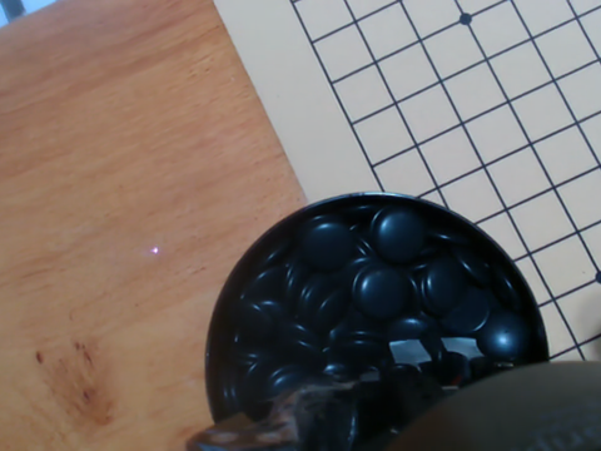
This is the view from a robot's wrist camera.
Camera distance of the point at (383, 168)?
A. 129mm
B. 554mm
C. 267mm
C
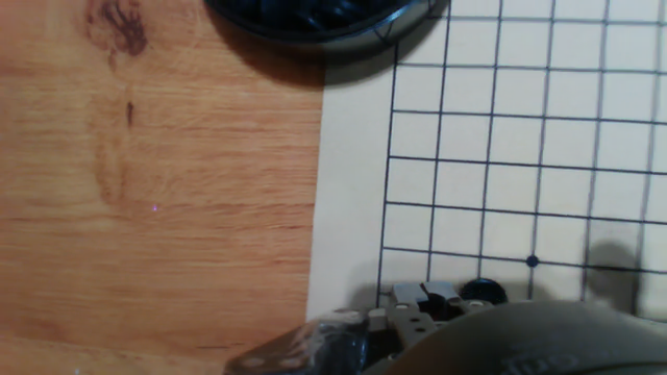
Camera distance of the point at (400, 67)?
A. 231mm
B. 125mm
A
